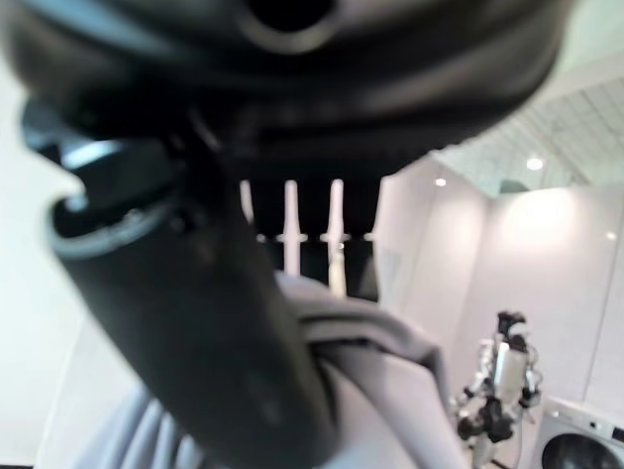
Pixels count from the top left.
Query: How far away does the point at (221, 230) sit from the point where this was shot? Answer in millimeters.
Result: 62 millimeters
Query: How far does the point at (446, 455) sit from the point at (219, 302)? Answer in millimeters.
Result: 76 millimeters
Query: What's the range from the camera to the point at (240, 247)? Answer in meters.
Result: 0.065 meters
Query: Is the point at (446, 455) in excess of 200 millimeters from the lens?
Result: no
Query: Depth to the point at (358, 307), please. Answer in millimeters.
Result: 89 millimeters
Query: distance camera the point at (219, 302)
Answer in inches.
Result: 2.5 inches
